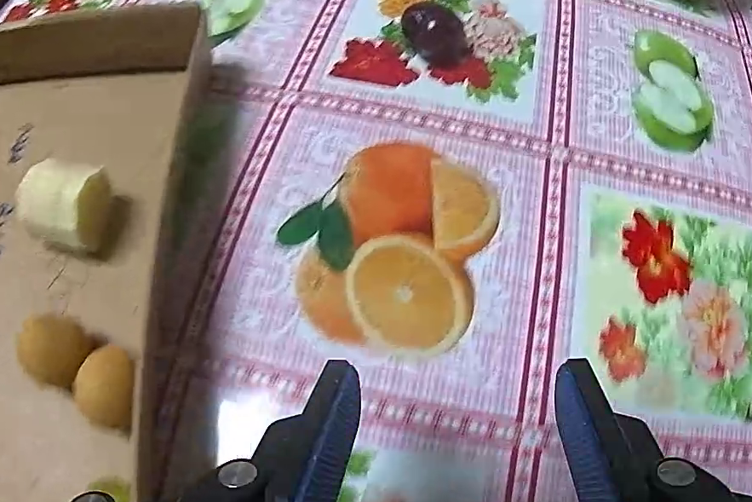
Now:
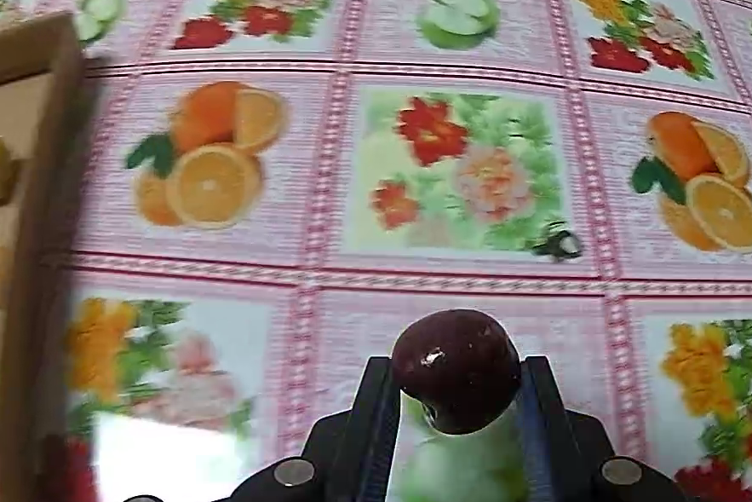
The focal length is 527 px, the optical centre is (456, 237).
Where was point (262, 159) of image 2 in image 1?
[470, 268]
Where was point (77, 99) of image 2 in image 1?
[203, 121]
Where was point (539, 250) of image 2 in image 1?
[750, 416]
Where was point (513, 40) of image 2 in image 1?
[728, 148]
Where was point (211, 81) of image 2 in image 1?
[392, 138]
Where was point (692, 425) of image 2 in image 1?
out of view
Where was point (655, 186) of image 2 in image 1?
out of view
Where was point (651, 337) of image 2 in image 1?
out of view
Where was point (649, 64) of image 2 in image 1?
out of view
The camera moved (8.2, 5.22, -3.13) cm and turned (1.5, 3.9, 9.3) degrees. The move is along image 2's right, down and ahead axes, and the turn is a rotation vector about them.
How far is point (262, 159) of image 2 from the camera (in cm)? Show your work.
Match in image 1: (470, 268)
Lens distortion: too large to triangulate
Estimated depth ≈ 22.6 cm
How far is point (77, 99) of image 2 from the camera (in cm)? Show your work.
Match in image 1: (203, 121)
Lens distortion: too large to triangulate
Estimated depth ≈ 23.4 cm
